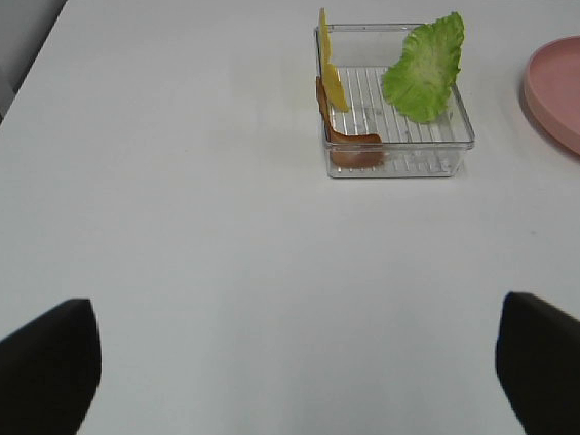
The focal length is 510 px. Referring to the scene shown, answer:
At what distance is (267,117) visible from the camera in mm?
523

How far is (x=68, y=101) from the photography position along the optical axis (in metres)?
0.532

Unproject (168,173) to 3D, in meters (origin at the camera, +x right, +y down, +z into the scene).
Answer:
(-0.112, -0.041, 0.471)

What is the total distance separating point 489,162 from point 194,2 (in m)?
0.424

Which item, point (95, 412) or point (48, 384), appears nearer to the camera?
point (48, 384)

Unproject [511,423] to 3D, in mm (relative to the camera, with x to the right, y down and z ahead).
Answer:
(146, 135, 339)

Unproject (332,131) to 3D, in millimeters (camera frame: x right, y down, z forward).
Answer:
(39, -79, 460)

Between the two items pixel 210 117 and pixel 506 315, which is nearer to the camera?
pixel 506 315

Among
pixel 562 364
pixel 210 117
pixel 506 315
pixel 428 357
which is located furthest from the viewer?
pixel 210 117

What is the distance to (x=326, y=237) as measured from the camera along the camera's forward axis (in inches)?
16.93

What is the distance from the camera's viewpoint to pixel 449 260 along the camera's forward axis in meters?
0.417

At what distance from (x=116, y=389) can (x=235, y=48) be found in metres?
0.403

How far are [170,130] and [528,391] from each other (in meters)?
0.450

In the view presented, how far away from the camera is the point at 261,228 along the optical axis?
1.427 ft

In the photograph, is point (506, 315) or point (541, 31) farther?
point (541, 31)

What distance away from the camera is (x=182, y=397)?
13.66 inches

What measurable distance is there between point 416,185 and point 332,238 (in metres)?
0.103

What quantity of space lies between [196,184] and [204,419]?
0.207 metres

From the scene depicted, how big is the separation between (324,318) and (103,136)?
11.26 inches

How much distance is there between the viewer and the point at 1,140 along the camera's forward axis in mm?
496

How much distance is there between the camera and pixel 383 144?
17.29 inches

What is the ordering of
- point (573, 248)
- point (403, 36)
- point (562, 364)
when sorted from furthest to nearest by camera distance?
1. point (403, 36)
2. point (573, 248)
3. point (562, 364)

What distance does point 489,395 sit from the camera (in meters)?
0.350
